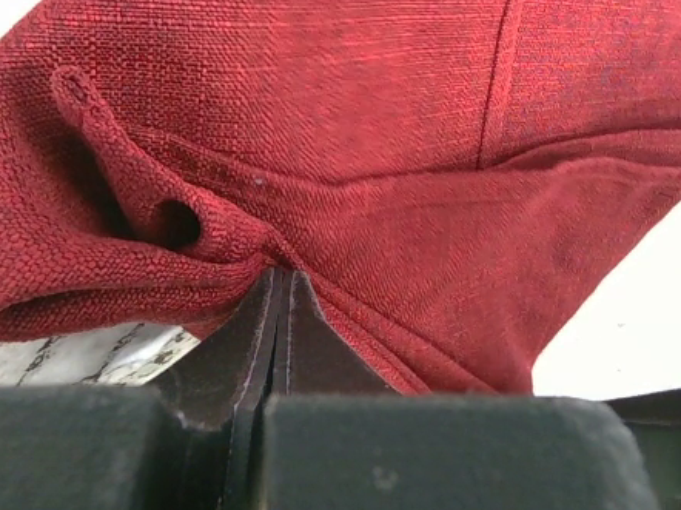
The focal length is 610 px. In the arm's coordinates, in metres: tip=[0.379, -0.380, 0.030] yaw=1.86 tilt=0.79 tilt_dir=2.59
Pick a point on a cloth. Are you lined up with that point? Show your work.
Cloth: at (409, 68)
Going straight down, the gripper lands at: (273, 276)
Error right in the image ≈ 0.044 m
Error up in the image ≈ 0.047 m
Image right, in the arm's axes = (cos(yaw), sin(yaw)) = (cos(1.86), sin(1.86)) = (-0.285, 0.958)
Image up, in the arm's axes = (-sin(yaw), cos(yaw)) = (-0.958, -0.285)
Move = error right × image right + error up × image up = 0.044 × (-0.285, 0.958) + 0.047 × (-0.958, -0.285) = (-0.058, 0.029) m
Goal = tip + move = (0.379, -0.380) + (-0.058, 0.029) = (0.321, -0.351) m
Length of the move = √((-0.058)² + 0.029²) = 0.065 m
Lined up (within 0.02 m)? 0.065 ≥ 0.02, so no
